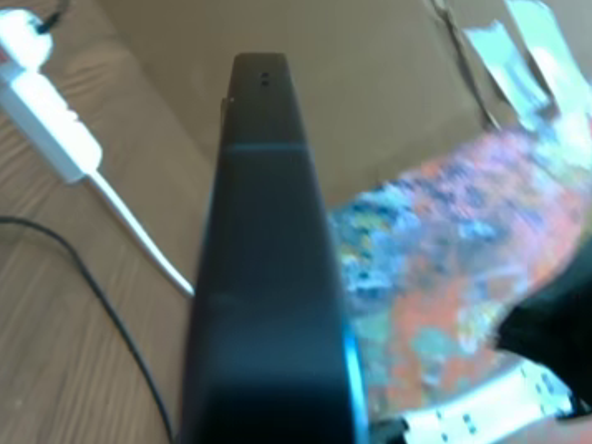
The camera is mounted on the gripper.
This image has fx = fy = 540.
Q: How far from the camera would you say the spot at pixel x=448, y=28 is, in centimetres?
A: Looks like 84.0 centimetres.
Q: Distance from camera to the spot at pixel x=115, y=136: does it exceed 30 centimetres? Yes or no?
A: yes
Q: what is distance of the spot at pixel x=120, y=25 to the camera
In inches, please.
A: I'd say 31.7 inches.
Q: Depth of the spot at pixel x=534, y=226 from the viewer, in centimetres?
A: Depth: 103.6 centimetres.
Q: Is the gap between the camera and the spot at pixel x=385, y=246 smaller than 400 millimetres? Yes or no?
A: no
